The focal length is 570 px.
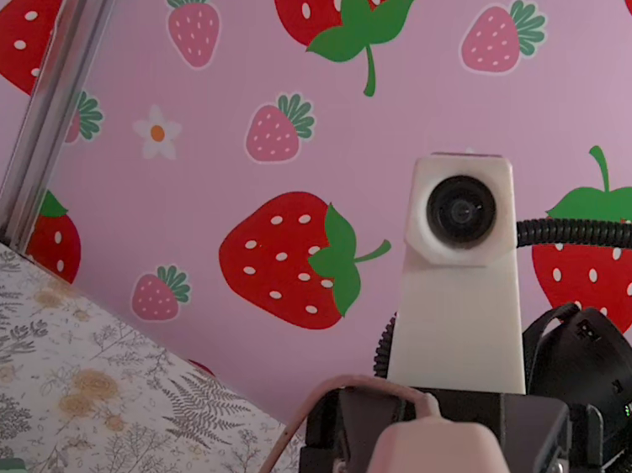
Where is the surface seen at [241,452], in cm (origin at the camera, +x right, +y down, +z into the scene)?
(-8.0, 23.2, 65.4)

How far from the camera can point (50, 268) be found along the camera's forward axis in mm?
872

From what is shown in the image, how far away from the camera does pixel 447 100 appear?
666mm

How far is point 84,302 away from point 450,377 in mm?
675

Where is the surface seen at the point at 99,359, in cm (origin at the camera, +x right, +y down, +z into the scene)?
(-23.3, 13.3, 69.2)

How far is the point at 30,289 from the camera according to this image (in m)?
0.747

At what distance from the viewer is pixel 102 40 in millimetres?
784

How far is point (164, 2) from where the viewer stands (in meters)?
0.751

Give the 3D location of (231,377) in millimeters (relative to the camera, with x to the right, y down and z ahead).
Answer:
(-112, 189, 820)

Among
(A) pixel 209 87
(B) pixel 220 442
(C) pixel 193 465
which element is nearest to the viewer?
(C) pixel 193 465

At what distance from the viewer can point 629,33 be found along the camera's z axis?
0.592 metres

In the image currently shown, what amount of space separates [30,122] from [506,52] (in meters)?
0.579

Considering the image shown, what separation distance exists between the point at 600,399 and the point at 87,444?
49.7 cm

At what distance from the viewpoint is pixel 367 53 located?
68.7cm

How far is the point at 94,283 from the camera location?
0.856 m

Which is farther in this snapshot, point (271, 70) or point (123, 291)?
point (123, 291)

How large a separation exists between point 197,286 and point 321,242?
0.184m

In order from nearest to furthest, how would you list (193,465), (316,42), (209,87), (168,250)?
1. (193,465)
2. (316,42)
3. (209,87)
4. (168,250)

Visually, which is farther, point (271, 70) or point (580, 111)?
point (271, 70)

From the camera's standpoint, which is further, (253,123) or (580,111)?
(253,123)

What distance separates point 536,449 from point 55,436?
539 mm

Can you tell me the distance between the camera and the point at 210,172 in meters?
0.773

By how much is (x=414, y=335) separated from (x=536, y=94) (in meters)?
0.535
